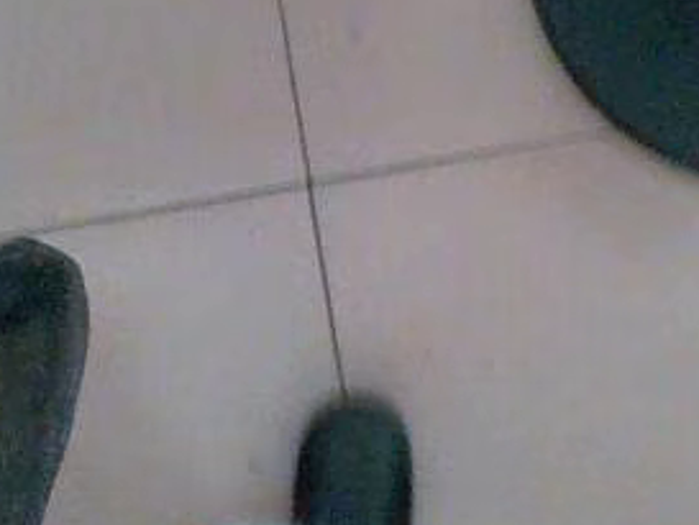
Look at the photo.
[request] How far into the scene is the point at (510, 183), counting from the camera? [m] Answer in JSON.
[reply] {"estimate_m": 0.672}
[request] Report the depth value at the point at (367, 188). [m] Answer in JSON.
[reply] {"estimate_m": 0.679}
[request] Depth of the point at (321, 231) from the viewer? [m] Answer in JSON.
[reply] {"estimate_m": 0.680}
[request] Depth reading at the point at (234, 231)? [m] Answer in JSON.
[reply] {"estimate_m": 0.681}
